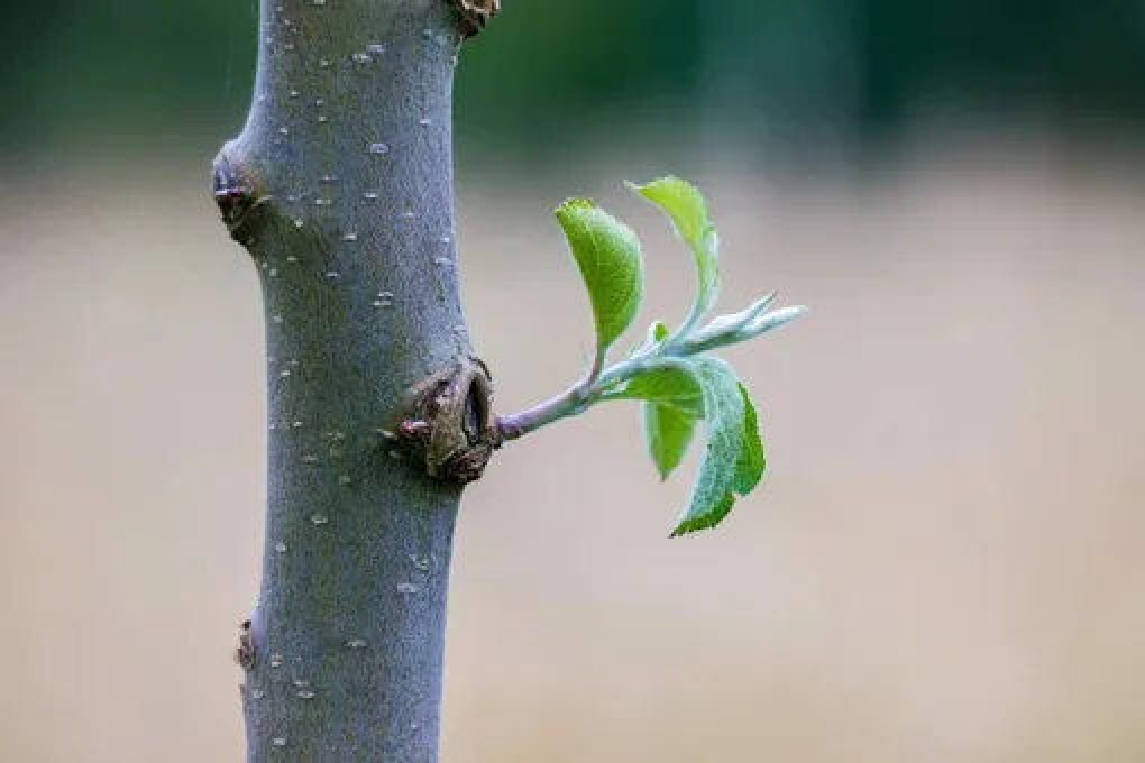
The distance between the camera and the young shoot located at 665,353 comes out to 0.331 m.
From the viewpoint of this photo, the pale green leaf underside located at 724,449 is 0.331 m away.
The distance separating the spot at 344,400 and the spot at 324,191 is roughly 0.031 m.
The small knot on trunk located at 452,423 appears at a camera distance of 0.301 m.
From the viewpoint of this photo, the spot at 438,176 is 0.310 m away.
